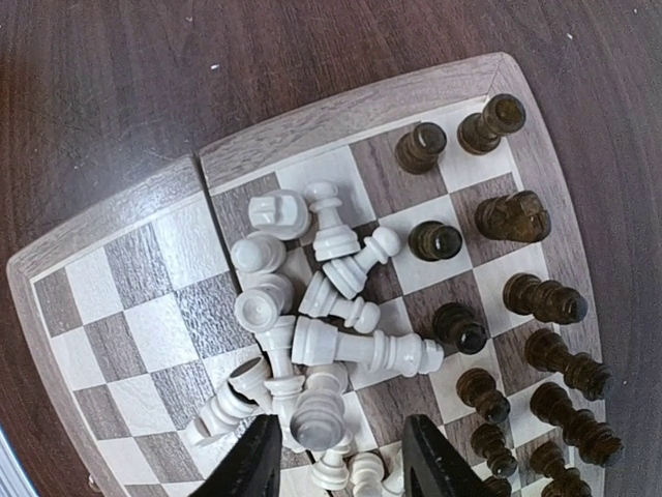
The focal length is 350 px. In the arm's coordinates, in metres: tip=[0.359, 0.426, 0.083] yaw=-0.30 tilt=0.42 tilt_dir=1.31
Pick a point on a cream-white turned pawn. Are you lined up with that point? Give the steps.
Cream-white turned pawn: at (336, 240)
Spot straight below the gripper: (341, 433)
Gap right in the image ≈ -0.002 m
Gap up in the image ≈ 0.056 m
Image right, in the arm's axes = (cos(yaw), sin(yaw)) = (cos(-0.30), sin(-0.30)) = (0.955, -0.296)
Image up, in the arm's axes = (-sin(yaw), cos(yaw)) = (0.296, 0.955)
Move = gap right * image right + gap up * image up = -0.002 * (0.955, -0.296) + 0.056 * (0.296, 0.955) = (0.015, 0.054) m
Goal = tip + move = (0.359, 0.426) + (0.015, 0.054) = (0.374, 0.480) m
Distance to move = sqrt(0.015^2 + 0.054^2) = 0.056 m
Lined up (within 0.02 m)? 0.056 >= 0.02, so no
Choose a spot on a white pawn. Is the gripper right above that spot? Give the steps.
White pawn: at (348, 271)
Spot straight below the gripper: (341, 433)
Gap right in the image ≈ 0.003 m
Gap up in the image ≈ 0.046 m
Image right, in the arm's axes = (cos(yaw), sin(yaw)) = (cos(-0.30), sin(-0.30)) = (0.955, -0.296)
Image up, in the arm's axes = (-sin(yaw), cos(yaw)) = (0.296, 0.955)
Move = gap right * image right + gap up * image up = 0.003 * (0.955, -0.296) + 0.046 * (0.296, 0.955) = (0.016, 0.043) m
Goal = tip + move = (0.359, 0.426) + (0.016, 0.043) = (0.375, 0.469) m
Distance to move = sqrt(0.016^2 + 0.043^2) = 0.046 m
Lined up (within 0.02 m)? 0.046 >= 0.02, so no
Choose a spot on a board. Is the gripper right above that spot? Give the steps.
Board: at (125, 299)
Spot straight below the gripper: (341, 433)
Gap right in the image ≈ -0.096 m
Gap up in the image ≈ 0.032 m
Image right, in the arm's axes = (cos(yaw), sin(yaw)) = (cos(-0.30), sin(-0.30)) = (0.955, -0.296)
Image up, in the arm's axes = (-sin(yaw), cos(yaw)) = (0.296, 0.955)
Move = gap right * image right + gap up * image up = -0.096 * (0.955, -0.296) + 0.032 * (0.296, 0.955) = (-0.082, 0.059) m
Goal = tip + move = (0.359, 0.426) + (-0.082, 0.059) = (0.277, 0.485) m
Distance to move = sqrt((-0.082)^2 + 0.059^2) = 0.101 m
Lined up (within 0.02 m)? 0.101 >= 0.02, so no
